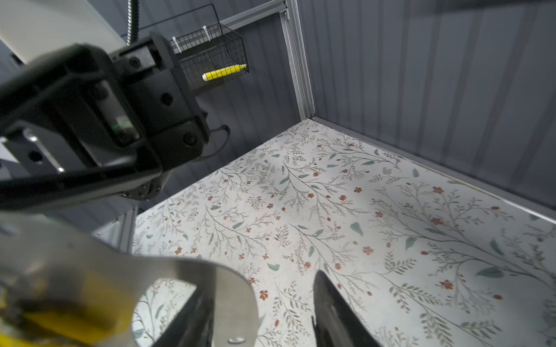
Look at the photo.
1. Compute the depth of the spot at column 474, row 266 in camera coordinates. Give it in centimeters. Round it.
32
2. Need depth of the spot at column 389, row 92 from the camera. Give it in centimeters. Round it.
52
3. Now determine: the spot at column 461, row 332 or the spot at column 176, row 251, which is farther from the camera?
spot at column 176, row 251
4. Estimate how far the spot at column 302, row 16 lies from the spot at column 83, row 124 in the physical scene. Give it in centimeters. Round it.
73
5. Is the spot at column 83, row 124 in front of the spot at column 186, row 160, as seen from the camera?
Yes
6. How far is the spot at column 302, row 16 from me, looking through this camera, in centimeters? Round it.
64
